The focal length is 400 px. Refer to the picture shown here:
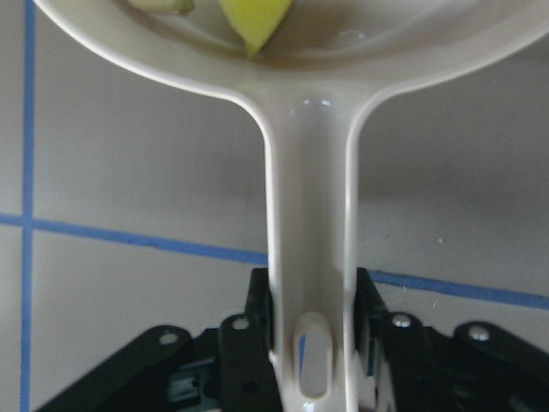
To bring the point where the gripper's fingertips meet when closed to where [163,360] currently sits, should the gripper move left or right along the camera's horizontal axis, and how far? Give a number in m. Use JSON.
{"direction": "left", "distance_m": 0.040}

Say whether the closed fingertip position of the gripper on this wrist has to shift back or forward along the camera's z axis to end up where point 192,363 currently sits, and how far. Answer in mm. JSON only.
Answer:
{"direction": "back", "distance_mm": 55}

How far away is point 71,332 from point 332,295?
0.931 ft

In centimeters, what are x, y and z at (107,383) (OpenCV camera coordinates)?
(-3.8, 3.9, 8.8)

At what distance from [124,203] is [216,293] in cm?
10.3

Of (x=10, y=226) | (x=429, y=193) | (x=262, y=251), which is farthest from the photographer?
(x=10, y=226)

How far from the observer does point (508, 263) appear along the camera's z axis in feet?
0.936

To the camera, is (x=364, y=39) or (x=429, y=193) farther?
(x=429, y=193)

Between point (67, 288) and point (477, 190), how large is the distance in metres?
0.334

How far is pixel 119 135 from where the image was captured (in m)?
0.318

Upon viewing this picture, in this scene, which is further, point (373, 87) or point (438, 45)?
point (438, 45)

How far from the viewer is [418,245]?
0.962 feet

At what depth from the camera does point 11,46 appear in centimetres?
32.4

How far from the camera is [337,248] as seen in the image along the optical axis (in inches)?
5.93

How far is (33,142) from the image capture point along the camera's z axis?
330 mm

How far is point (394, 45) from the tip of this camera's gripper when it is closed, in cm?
11.4

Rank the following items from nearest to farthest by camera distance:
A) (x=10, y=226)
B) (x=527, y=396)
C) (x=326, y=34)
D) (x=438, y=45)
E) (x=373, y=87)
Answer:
(x=527, y=396)
(x=373, y=87)
(x=438, y=45)
(x=326, y=34)
(x=10, y=226)

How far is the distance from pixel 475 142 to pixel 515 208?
5.4 cm

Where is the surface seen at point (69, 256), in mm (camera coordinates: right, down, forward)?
(-178, 43, 335)

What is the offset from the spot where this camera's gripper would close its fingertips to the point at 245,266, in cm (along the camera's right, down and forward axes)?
(-3.9, 1.0, 15.4)

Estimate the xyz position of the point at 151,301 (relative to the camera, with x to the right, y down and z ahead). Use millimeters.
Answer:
(-106, 80, 328)

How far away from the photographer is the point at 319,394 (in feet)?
0.513

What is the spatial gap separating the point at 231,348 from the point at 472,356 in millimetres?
61

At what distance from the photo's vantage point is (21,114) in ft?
1.079

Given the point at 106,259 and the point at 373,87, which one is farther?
the point at 106,259

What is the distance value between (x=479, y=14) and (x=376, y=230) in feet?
0.549

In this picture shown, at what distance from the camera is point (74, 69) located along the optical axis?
0.318 meters
